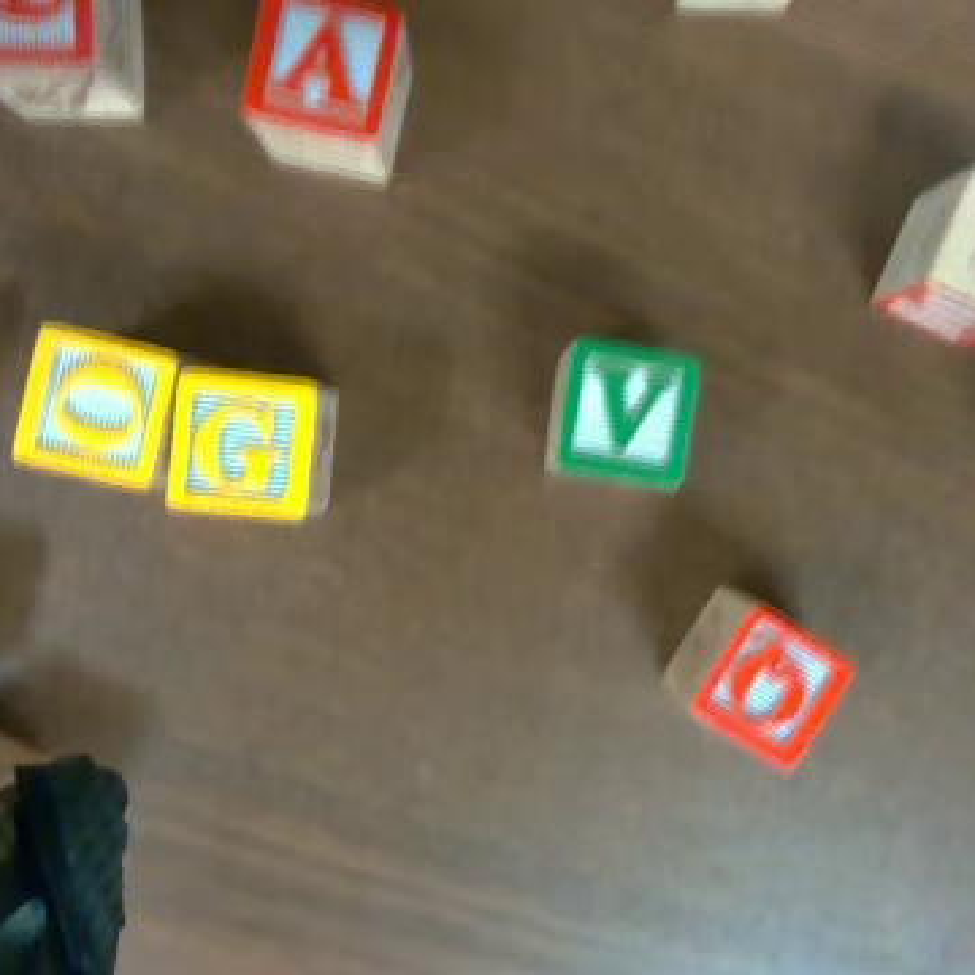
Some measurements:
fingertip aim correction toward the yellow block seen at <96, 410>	10.3 centimeters left and 0.2 centimeters up
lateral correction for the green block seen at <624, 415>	right
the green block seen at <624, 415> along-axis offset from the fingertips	11.8 centimeters
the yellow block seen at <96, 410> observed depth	19.6 centimeters
